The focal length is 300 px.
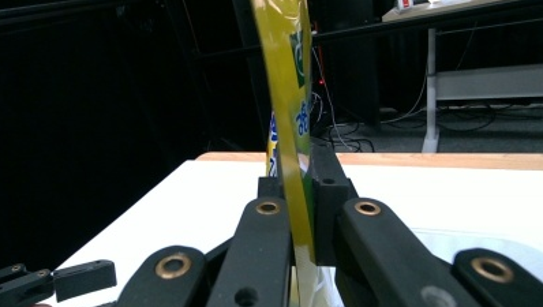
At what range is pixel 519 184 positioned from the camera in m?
0.342

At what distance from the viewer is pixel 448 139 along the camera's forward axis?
63.20 inches

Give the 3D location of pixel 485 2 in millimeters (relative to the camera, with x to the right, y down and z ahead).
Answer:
(653, -463, 885)

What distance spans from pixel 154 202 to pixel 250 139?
43.43 inches

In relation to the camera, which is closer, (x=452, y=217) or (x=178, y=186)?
(x=452, y=217)

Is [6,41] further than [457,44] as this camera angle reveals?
No

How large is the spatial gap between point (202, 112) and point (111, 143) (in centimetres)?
49.1

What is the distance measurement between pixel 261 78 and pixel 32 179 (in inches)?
37.21

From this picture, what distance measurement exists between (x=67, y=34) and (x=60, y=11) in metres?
0.075

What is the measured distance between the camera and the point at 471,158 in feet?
1.387

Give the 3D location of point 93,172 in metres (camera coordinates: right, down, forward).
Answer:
(-0.662, 0.071, 1.106)

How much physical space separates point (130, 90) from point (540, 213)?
130.8 centimetres

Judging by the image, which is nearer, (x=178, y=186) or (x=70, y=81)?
(x=178, y=186)

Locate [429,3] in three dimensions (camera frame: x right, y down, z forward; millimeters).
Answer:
(597, -569, 1100)

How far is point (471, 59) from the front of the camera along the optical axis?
4.985ft

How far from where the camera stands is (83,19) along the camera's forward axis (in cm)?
105.4

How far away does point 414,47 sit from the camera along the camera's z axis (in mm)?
1635

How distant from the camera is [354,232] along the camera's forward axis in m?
0.066

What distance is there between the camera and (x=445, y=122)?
1761mm

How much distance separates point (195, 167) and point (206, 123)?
100.5cm

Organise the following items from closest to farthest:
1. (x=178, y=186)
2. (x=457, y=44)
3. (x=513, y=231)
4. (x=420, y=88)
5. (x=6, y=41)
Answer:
(x=513, y=231)
(x=178, y=186)
(x=6, y=41)
(x=457, y=44)
(x=420, y=88)

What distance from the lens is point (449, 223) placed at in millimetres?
319

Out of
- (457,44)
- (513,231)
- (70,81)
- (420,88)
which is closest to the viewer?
(513,231)
